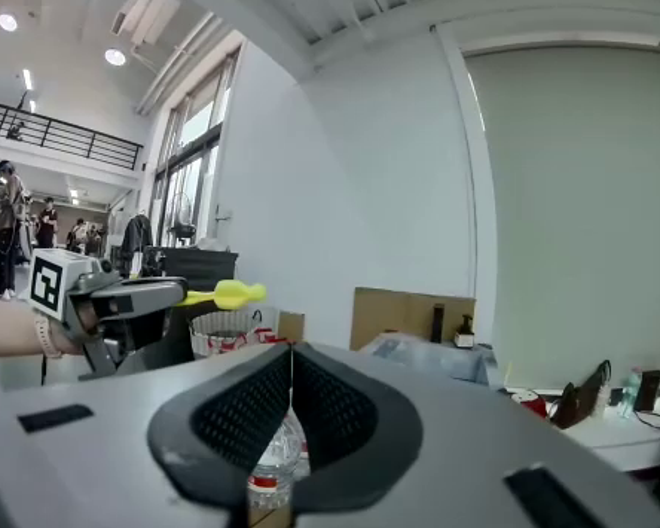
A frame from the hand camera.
The Euclidean distance from the point at column 412, row 143 to the brush near column 225, row 296 measures 133 cm.
The direct distance between the point at column 263, row 250 and the point at column 248, row 314 works out to 54 cm.
Of the brush near column 225, row 296 and the point at column 248, row 314, the more remote from the camera is the point at column 248, row 314.
The estimated depth of the point at column 170, row 92 from the camera is 360 cm.
Of the point at column 243, row 91 and the point at column 384, row 79, the camera is closer to the point at column 384, row 79.
The estimated distance from the point at column 170, row 92 to the point at column 243, row 91 is 379 cm.
The distance between the lens and the point at column 263, row 250 is 171 cm.
